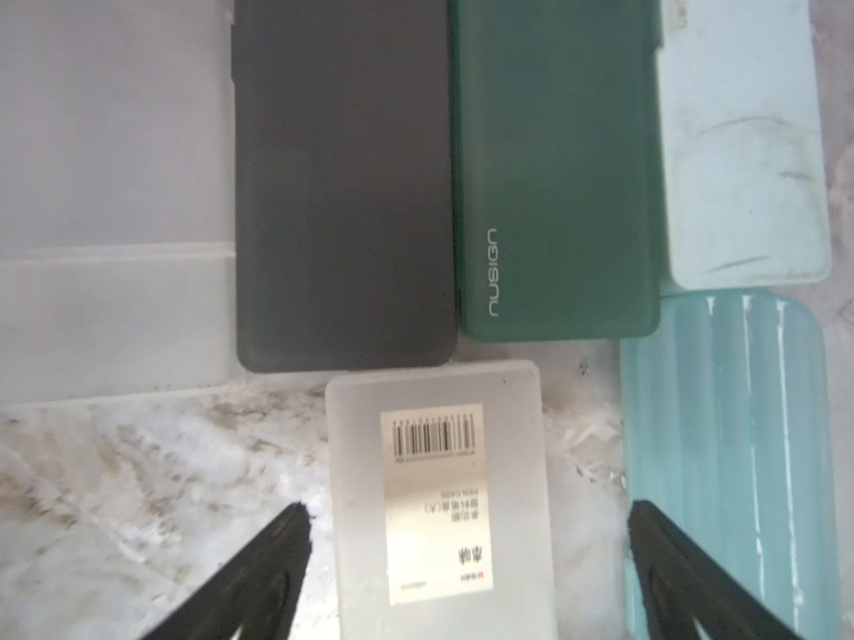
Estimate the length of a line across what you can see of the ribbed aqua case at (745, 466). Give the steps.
Actual size: about 7.4 cm
Edges: (626, 474), (830, 462)
Size in pixels = sqrt((830 - 626)^2 + (474 - 462)^2) = 204 px
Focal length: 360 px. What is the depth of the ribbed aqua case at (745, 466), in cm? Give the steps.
Depth = focal length * actual size / size in pixels = 360 * 7.4 / 204 = 13.1 cm
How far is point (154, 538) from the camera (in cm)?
12.7
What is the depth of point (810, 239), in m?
0.131
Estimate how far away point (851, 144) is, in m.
0.163
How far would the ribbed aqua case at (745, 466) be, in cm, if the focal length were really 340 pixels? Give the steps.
Depth = focal length * actual size / size in pixels = 340 * 7.4 / 204 = 12.3 cm
